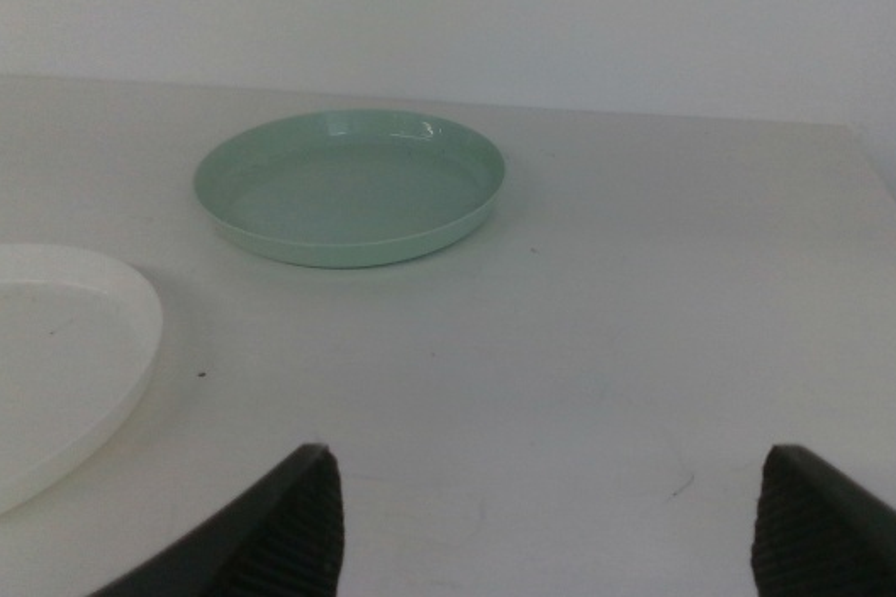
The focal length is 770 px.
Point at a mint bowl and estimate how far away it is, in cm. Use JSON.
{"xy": [353, 187], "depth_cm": 48.8}
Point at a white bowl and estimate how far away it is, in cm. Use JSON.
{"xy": [41, 360], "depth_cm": 34.2}
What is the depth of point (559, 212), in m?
0.474
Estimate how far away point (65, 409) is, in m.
0.319
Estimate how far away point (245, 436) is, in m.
0.314
